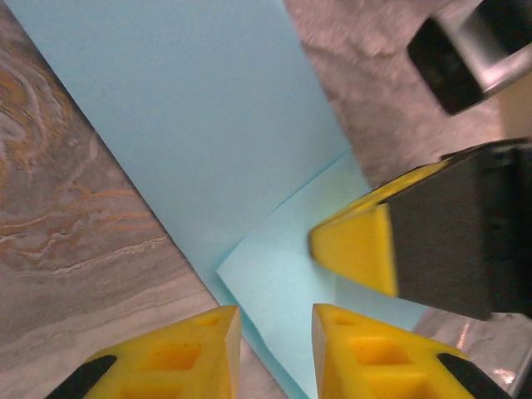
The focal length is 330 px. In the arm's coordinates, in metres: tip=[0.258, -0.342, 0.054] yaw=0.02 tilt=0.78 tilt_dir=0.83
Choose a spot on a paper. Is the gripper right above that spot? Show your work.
Paper: at (270, 273)
Where the gripper would land: (219, 299)
Offset right in the picture: about 0.023 m
Offset up in the picture: about 0.008 m
Picture right, in the arm's axes = (cos(yaw), sin(yaw)) = (cos(0.02), sin(0.02)) = (1.000, 0.020)
Picture up, in the arm's axes = (-sin(yaw), cos(yaw)) = (-0.020, 1.000)
Move = offset right * picture right + offset up * picture up = 0.023 * (1.000, 0.020) + 0.008 * (-0.020, 1.000) = (0.023, 0.008) m
Target = tip + move = (0.258, -0.342) + (0.023, 0.008) = (0.281, -0.334) m
Distance to move = sqrt(0.023^2 + 0.008^2) = 0.024 m
Lined up (within 0.02 m)? 0.024 >= 0.02, so no
